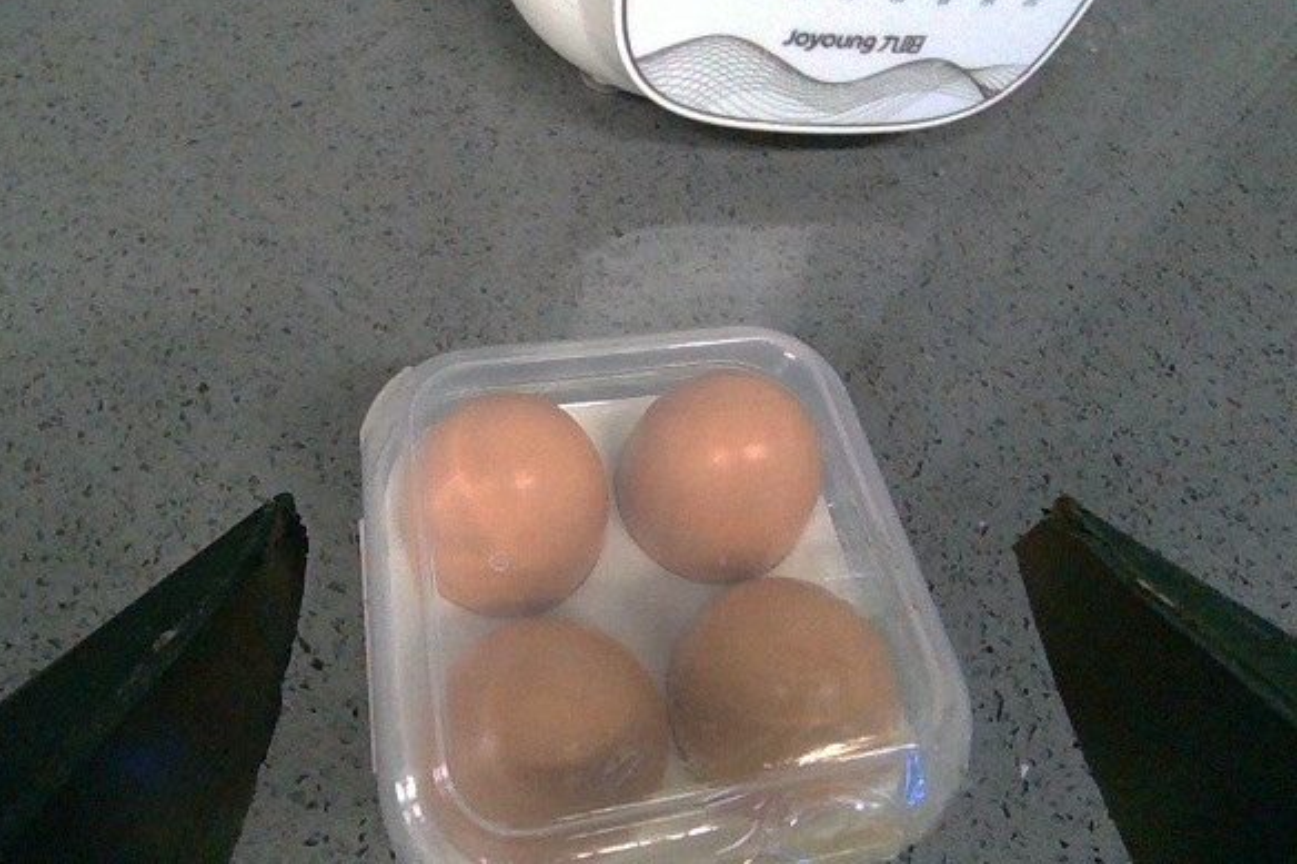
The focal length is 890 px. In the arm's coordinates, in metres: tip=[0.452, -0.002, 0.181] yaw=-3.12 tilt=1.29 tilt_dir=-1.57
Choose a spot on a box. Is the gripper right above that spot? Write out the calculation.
Box: pixel (860, 798)
Spot straight below the gripper: (611, 711)
Error right in the picture ≈ 0.042 m
Error up in the picture ≈ -0.009 m
Picture right, in the arm's axes = (cos(yaw), sin(yaw)) = (cos(-3.12), sin(-3.12)) = (-1.000, -0.022)
Picture up, in the arm's axes = (-sin(yaw), cos(yaw)) = (0.022, -1.000)
Move = error right · picture right + error up · picture up = 0.042 · (-1.000, -0.022) + (-0.009) · (0.022, -1.000) = (-0.042, 0.008) m
Goal = tip + move = (0.452, -0.002) + (-0.042, 0.008) = (0.410, 0.006) m
Distance to move = √((-0.042)² + 0.008²) = 0.043 m
Lined up (within 0.02 m)? 0.043 ≥ 0.02, so no
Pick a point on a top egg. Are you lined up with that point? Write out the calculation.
Top egg: pixel (722, 458)
Spot straight below the gripper: (611, 711)
Error right in the picture ≈ 0.022 m
Error up in the picture ≈ 0.048 m
Picture right, in the arm's axes = (cos(yaw), sin(yaw)) = (cos(-3.12), sin(-3.12)) = (-1.000, -0.022)
Picture up, in the arm's axes = (-sin(yaw), cos(yaw)) = (0.022, -1.000)
Move = error right · picture right + error up · picture up = 0.022 · (-1.000, -0.022) + 0.048 · (0.022, -1.000) = (-0.021, -0.048) m
Goal = tip + move = (0.452, -0.002) + (-0.021, -0.048) = (0.431, -0.050) m
Distance to move = √((-0.021)² + (-0.048)²) = 0.052 m
Lined up (within 0.02 m)? 0.052 ≥ 0.02, so no
